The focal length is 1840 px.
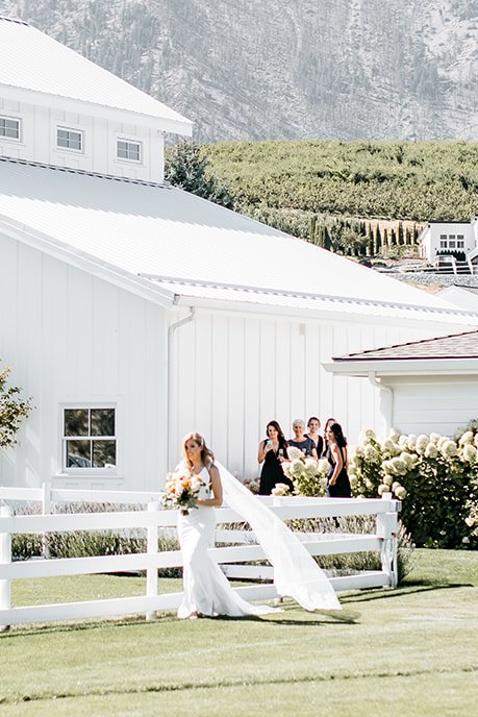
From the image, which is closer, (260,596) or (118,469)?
(260,596)

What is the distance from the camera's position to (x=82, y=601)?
16805mm

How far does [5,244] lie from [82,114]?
30.8 feet

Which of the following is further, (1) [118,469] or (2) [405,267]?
(2) [405,267]

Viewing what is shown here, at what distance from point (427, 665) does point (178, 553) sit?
14.5 feet

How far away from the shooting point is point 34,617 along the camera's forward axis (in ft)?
51.9

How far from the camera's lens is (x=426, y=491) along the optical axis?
2344 cm

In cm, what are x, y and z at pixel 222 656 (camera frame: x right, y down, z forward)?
(-13, 216, 1356)

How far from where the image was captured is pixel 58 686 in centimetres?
1195

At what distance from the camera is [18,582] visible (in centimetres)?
1995

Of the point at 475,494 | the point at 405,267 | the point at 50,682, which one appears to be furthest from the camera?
the point at 405,267

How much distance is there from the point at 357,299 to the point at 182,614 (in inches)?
575

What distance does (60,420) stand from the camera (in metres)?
24.6

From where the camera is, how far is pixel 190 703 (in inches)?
436

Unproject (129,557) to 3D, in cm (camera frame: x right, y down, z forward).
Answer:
(-96, 173, 1619)

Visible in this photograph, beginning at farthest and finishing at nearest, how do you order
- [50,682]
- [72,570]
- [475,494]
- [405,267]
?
[405,267], [475,494], [72,570], [50,682]

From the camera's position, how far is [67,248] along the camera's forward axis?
23.9m

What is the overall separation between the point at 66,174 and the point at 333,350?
21.9 ft

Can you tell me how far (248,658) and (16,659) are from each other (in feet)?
5.53

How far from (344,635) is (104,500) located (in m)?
5.14

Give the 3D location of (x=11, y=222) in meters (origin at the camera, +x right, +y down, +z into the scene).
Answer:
(-3.02, -1.81, 24.39)

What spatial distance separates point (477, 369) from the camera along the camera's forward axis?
23557mm

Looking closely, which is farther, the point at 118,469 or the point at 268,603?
the point at 118,469
